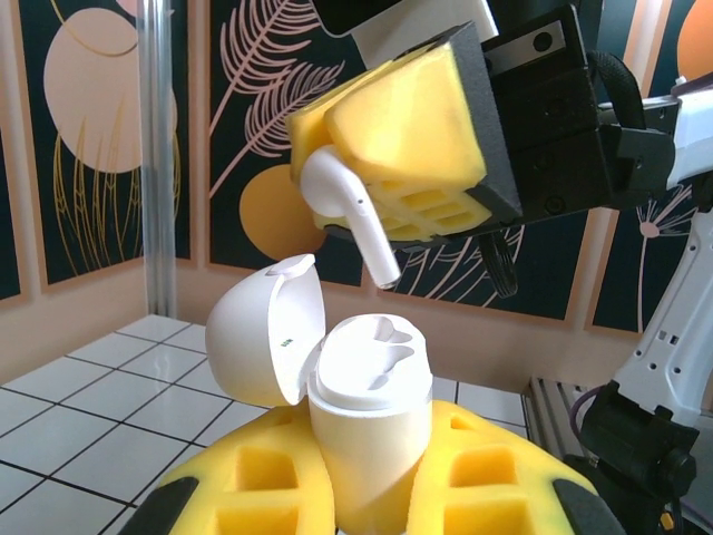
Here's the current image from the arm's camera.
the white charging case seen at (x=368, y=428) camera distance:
2.5 inches
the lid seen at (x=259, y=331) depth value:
2.7 inches
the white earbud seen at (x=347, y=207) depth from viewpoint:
3.6 inches
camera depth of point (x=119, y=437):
20.4 inches
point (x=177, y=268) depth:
35.0 inches
